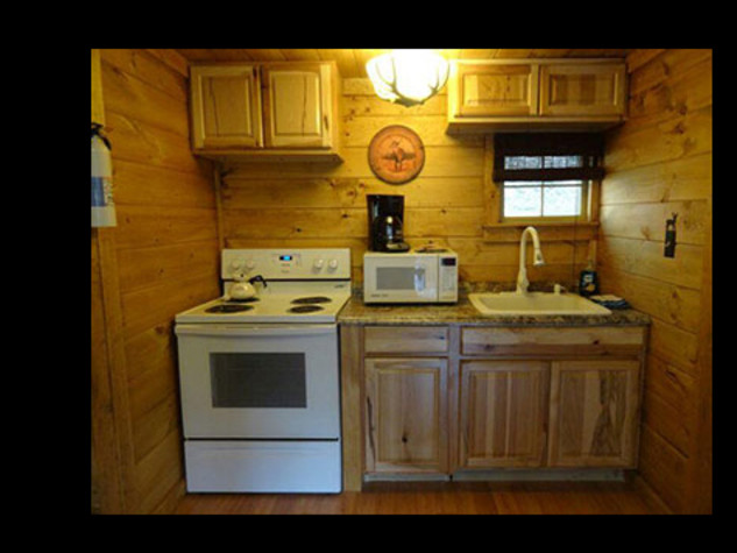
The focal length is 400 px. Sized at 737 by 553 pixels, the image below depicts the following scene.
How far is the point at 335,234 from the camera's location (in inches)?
95.8

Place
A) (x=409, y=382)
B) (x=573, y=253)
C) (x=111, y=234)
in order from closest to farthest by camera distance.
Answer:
(x=111, y=234), (x=409, y=382), (x=573, y=253)

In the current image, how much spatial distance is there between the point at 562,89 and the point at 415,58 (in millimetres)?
919

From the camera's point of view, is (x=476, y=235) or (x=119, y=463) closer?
(x=119, y=463)

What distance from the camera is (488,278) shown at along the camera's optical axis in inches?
93.0

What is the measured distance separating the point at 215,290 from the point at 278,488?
1136mm

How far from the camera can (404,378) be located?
187 cm

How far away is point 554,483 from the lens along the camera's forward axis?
191cm

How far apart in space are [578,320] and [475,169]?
1.06m

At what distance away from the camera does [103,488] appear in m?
1.49

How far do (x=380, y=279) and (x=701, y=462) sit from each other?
5.04 feet

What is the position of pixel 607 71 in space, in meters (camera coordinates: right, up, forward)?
(1.19, 1.02, 1.90)

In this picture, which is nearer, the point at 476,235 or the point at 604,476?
the point at 604,476

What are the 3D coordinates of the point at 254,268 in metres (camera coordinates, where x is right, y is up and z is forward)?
(-0.67, 0.05, 2.42)

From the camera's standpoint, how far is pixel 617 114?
75.1 inches

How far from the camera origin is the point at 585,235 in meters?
2.28

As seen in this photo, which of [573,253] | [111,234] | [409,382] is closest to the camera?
[111,234]

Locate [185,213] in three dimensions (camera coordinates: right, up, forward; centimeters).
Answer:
(-90, 31, 207)

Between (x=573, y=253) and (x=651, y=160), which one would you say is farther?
(x=573, y=253)

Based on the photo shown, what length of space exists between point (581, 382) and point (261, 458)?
1552 mm

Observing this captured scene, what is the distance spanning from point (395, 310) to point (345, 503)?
94 cm

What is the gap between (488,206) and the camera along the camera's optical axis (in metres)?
2.30

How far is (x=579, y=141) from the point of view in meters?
2.18
